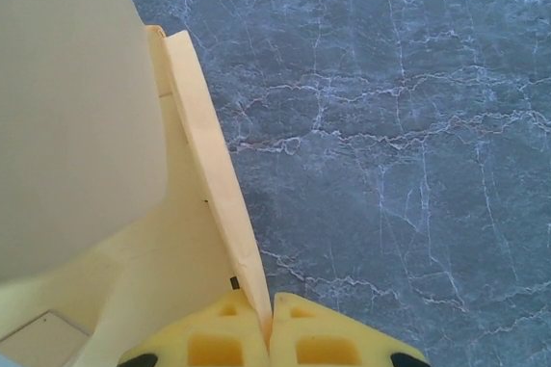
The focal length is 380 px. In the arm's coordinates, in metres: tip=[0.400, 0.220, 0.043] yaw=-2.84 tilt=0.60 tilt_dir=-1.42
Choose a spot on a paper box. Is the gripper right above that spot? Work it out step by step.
Paper box: pixel (210, 170)
Spot straight below the gripper: (265, 288)
Gap right in the picture: about -0.016 m
Gap up in the picture: about 0.033 m
Picture right, in the arm's axes = (cos(yaw), sin(yaw)) = (cos(-2.84), sin(-2.84)) = (-0.955, -0.297)
Picture up, in the arm's axes = (-sin(yaw), cos(yaw)) = (0.297, -0.955)
Move = gap right * picture right + gap up * picture up = -0.016 * (-0.955, -0.297) + 0.033 * (0.297, -0.955) = (0.025, -0.027) m
Goal = tip + move = (0.400, 0.220) + (0.025, -0.027) = (0.425, 0.193) m
Length of the move = sqrt(0.025^2 + (-0.027)^2) = 0.037 m
Lined up (within 0.02 m)? 0.037 >= 0.02, so no
